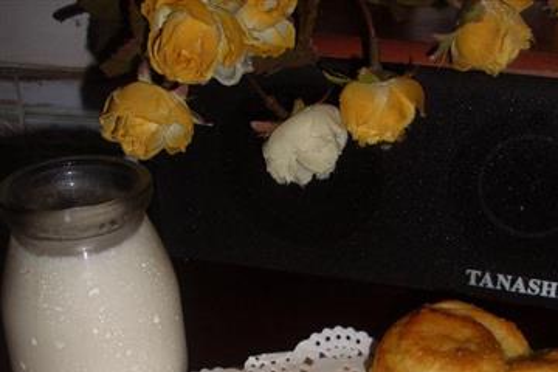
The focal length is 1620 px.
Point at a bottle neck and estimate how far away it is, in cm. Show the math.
Pixel: (81, 242)
Edges: (20, 245), (137, 230)
Size in pixels = √((137 - 20)² + (245 - 230)²) = 118 px
Actual size ≈ 4.3 cm
Depth = focal length · actual size / size in pixels = 1620 · 4.3 / 118 = 59.0 cm
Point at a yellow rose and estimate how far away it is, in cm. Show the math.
Pixel: (146, 120)
Edges: (103, 110), (192, 130)
Size in pixels = √((192 - 103)² + (130 - 110)²) = 91 px
Actual size ≈ 3.4 cm
Depth = focal length · actual size / size in pixels = 1620 · 3.4 / 91 = 60.5 cm
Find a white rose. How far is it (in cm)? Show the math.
Pixel: (306, 144)
Edges: (272, 175), (340, 117)
Size in pixels = √((340 - 272)² + (175 - 117)²) = 89 px
Actual size ≈ 3.5 cm
Depth = focal length · actual size / size in pixels = 1620 · 3.5 / 89 = 63.7 cm
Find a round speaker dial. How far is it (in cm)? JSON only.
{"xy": [532, 186], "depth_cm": 69.1}
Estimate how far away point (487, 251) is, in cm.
71.5
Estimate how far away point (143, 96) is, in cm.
58.9
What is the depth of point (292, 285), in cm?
74.4
